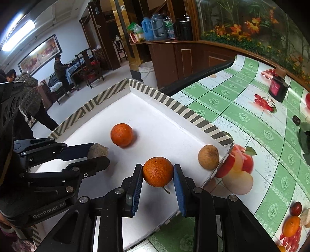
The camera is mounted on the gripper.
Q: At what distance from the camera does the small brown fruit at x=208, y=157 appear?
A: 11.8 centimetres.
Q: the depth at the rough brown fruit at x=97, y=150?
A: 13.8 centimetres.
Q: Depth estimate for the green fruit-print tablecloth at x=242, y=108, please.
A: 18.4 centimetres.
Q: Given 50 centimetres, is point x=110, y=102 nearer the camera than that? Return a boolean.
A: True
Q: Report the point-to-point distance between the rough brown fruit at x=97, y=150 and the green fruit-print tablecloth at x=242, y=108.
A: 25.8 centimetres.
